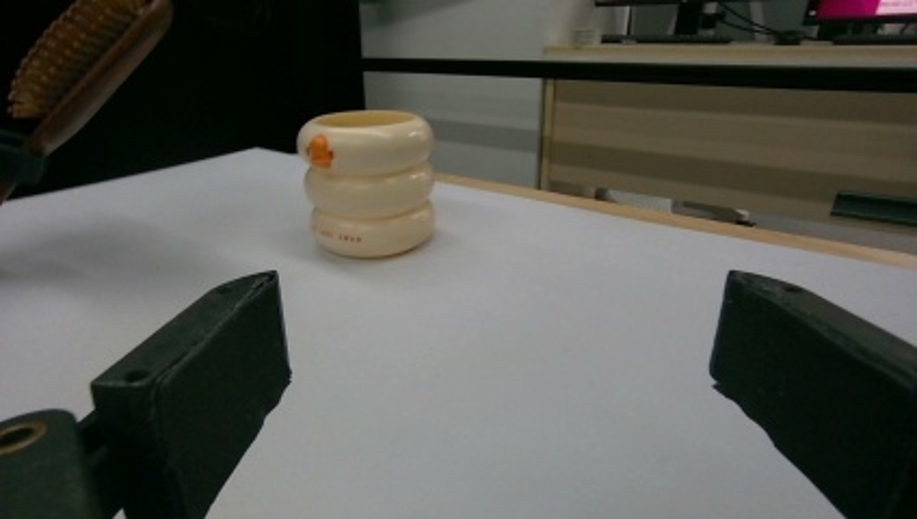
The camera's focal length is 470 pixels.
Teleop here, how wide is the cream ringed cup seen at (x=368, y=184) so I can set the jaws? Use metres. About 0.10 metres.
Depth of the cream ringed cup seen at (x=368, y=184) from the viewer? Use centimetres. About 34 centimetres.
